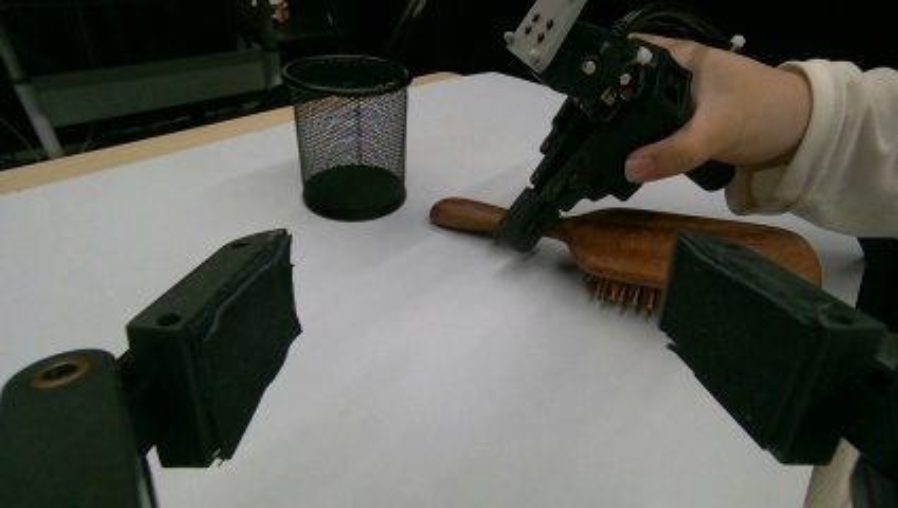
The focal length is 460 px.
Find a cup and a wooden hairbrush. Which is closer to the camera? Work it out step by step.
Cup: at (350, 183), depth ~ 32.7 cm
Wooden hairbrush: at (619, 238), depth ~ 28.4 cm
Comparison: 28.4 < 32.7
Answer: wooden hairbrush
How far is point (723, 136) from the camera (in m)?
0.242
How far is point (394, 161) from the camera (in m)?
0.337
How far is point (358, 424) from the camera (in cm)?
20.9
